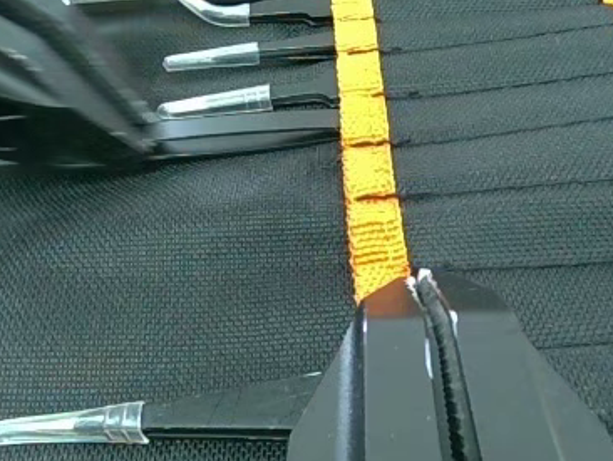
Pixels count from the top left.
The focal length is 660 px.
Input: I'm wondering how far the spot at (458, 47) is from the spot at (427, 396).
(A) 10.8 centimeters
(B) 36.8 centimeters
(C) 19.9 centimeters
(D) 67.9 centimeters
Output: (A)
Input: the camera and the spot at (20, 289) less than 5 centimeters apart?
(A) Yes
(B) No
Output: (B)
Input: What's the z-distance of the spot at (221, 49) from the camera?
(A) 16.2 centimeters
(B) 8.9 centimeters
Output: (A)
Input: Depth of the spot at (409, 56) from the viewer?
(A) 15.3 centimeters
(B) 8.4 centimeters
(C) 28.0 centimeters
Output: (A)
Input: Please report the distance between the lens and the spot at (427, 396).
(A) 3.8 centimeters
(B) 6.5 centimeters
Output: (B)
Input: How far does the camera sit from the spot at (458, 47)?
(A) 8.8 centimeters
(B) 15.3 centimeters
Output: (B)
